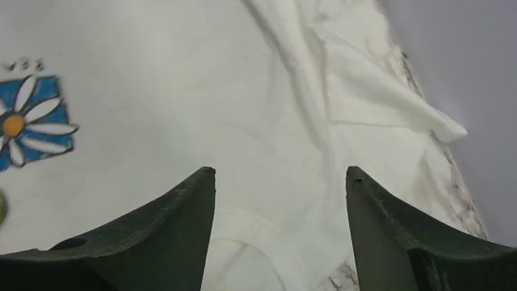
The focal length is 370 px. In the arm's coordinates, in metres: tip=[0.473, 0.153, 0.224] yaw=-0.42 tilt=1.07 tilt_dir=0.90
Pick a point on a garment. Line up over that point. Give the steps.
Garment: pixel (160, 56)
Spot straight below the gripper: (193, 180)
Offset right in the image ≈ -0.034 m
Offset up in the image ≈ 0.118 m
Image right, in the arm's axes = (cos(yaw), sin(yaw)) = (cos(-0.42), sin(-0.42)) = (0.913, -0.408)
Image up, in the arm's axes = (-sin(yaw), cos(yaw)) = (0.408, 0.913)
Move = offset right × image right + offset up × image up = -0.034 × (0.913, -0.408) + 0.118 × (0.408, 0.913) = (0.017, 0.122) m
Target = tip + move = (0.473, 0.153) + (0.017, 0.122) = (0.490, 0.275) m
Length of the move = √(0.017² + 0.122²) = 0.123 m
Lined up to begin with (within 0.02 m)? 0.123 ≥ 0.02, so no
